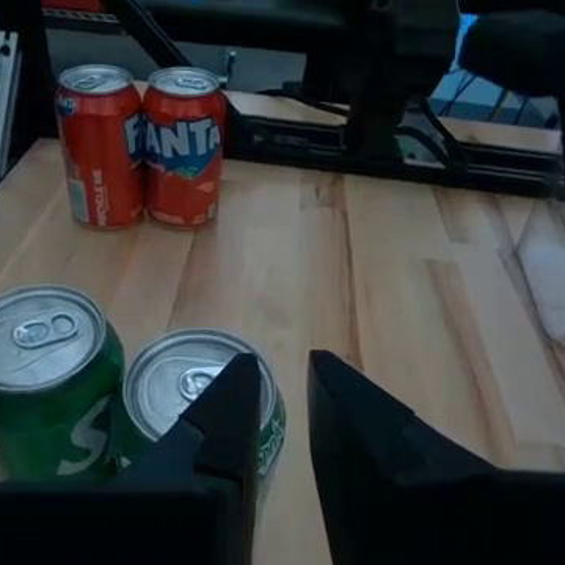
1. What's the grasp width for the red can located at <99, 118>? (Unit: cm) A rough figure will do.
6
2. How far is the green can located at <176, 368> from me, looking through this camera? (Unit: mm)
187
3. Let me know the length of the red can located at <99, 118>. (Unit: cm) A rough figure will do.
13
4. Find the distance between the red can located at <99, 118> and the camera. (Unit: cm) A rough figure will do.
38
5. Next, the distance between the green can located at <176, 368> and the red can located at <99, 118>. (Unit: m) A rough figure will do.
0.26
